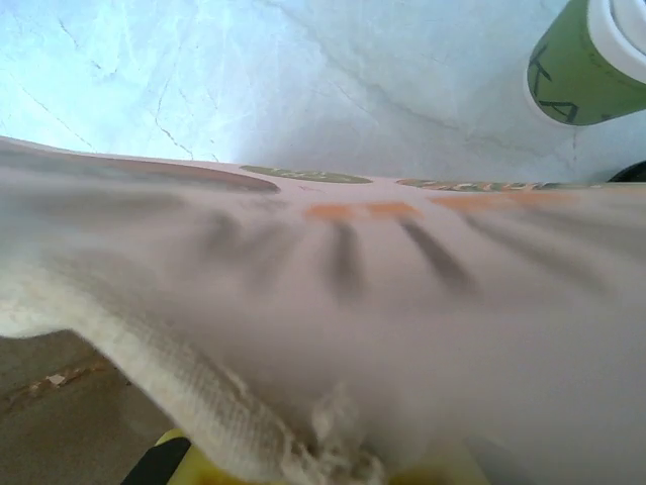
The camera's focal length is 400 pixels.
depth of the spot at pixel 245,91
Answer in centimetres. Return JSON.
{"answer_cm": 27.5}
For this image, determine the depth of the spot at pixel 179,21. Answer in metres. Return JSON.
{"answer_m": 0.277}
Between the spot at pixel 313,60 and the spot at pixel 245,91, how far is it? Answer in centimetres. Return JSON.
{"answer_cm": 5.2}
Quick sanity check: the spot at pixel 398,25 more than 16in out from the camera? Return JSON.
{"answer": false}
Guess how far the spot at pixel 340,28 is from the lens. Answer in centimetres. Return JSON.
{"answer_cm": 26.8}
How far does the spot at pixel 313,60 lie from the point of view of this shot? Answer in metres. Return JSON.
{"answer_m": 0.270}
